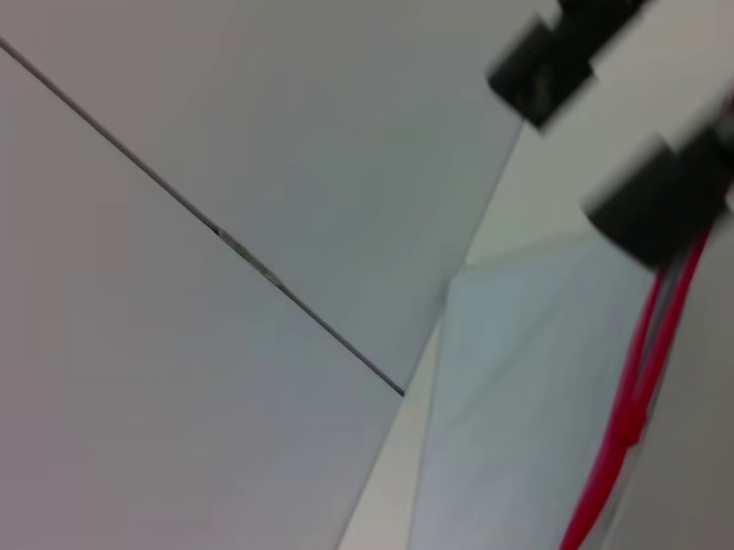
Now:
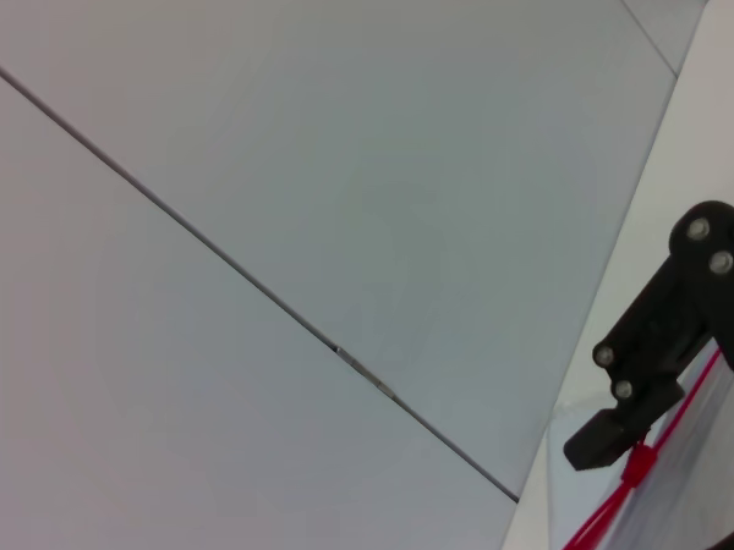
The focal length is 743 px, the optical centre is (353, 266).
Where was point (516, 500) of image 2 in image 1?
[402, 393]
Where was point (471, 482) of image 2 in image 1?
[357, 374]
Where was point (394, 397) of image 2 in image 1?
[280, 286]
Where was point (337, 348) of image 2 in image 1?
[219, 231]
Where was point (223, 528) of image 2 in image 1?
[86, 414]
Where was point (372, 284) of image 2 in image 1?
[260, 165]
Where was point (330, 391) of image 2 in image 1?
[211, 276]
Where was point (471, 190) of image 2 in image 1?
[371, 72]
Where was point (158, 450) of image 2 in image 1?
[9, 329]
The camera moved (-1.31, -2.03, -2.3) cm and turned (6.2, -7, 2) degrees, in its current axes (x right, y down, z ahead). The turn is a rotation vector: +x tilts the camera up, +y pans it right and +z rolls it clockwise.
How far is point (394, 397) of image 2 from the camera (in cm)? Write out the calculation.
Match in image 1: (280, 286)
Lens distortion: small
With the camera's turn undone = (280, 286) rotated by (-6.2, 7, -2) degrees = (373, 368)
Parallax in y = 368 − 397 = -29 px
Pixels from centre = 368 − 266 = 102 px
Depth = (focal length × move down − pixels from centre × move ahead) ÷ parallax = (743 × (-2.03) − 102 × (-2.3)) ÷ (-29) = (-1508.29 − (-234.6)) ÷ (-29) = -1273.69 ÷ (-29) = 43.9 cm
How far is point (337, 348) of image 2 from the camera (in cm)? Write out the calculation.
Match in image 1: (219, 231)
Lens distortion: small
With the camera's turn undone = (219, 231) rotated by (-6.2, 7, -2) degrees = (311, 315)
Parallax in y = 315 − 348 = -33 px
Pixels from centre = 315 − 266 = 49 px
Depth = (focal length × move down − pixels from centre × move ahead) ÷ parallax = (743 × (-2.03) − 49 × (-2.3)) ÷ (-33) = (-1508.29 − (-112.7)) ÷ (-33) = -1395.59 ÷ (-33) = 42.3 cm
